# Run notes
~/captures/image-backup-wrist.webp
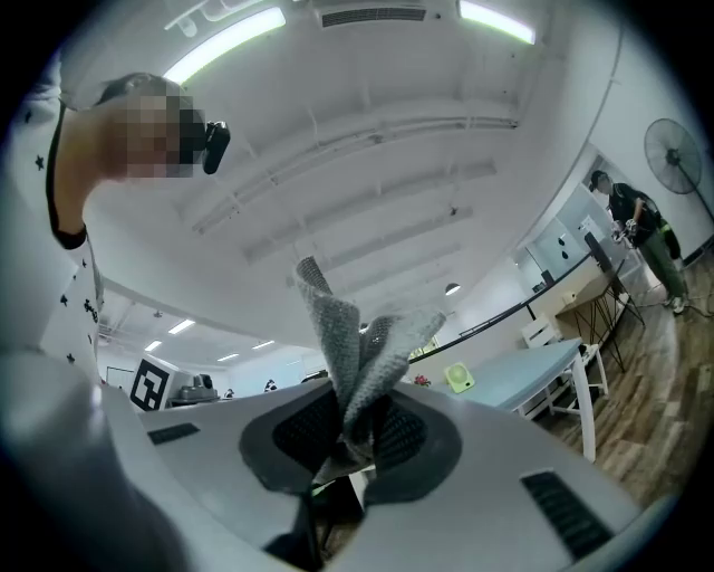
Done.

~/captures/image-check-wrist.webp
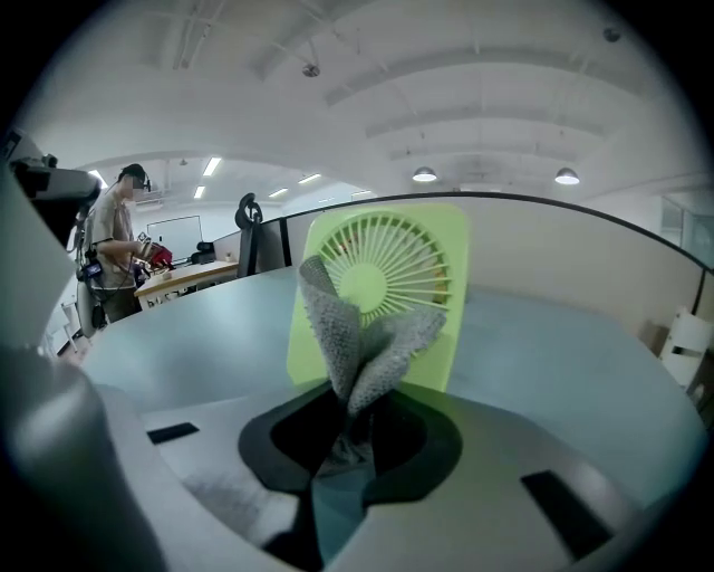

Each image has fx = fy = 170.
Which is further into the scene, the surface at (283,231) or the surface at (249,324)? The surface at (283,231).
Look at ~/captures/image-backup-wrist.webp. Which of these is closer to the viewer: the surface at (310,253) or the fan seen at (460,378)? The fan seen at (460,378).
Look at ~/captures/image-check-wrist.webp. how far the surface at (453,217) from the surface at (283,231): 87 centimetres.
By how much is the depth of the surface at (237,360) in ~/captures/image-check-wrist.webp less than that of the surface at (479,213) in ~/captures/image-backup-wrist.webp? 368 centimetres.
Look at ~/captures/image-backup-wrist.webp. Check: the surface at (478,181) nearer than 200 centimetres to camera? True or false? False.
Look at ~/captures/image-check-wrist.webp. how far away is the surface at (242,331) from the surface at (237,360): 8 centimetres.
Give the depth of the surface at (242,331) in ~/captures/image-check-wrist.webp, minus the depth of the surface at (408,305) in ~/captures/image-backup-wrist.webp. -712 centimetres.
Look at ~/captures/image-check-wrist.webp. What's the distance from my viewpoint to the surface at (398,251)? 12 centimetres.
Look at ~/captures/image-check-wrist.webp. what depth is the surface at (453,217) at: 9 centimetres.
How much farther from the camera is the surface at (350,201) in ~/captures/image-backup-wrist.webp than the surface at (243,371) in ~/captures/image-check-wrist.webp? 257 centimetres.
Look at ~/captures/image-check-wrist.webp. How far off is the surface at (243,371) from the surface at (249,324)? 13 centimetres.
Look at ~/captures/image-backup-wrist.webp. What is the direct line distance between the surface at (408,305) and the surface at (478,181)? 546 centimetres.
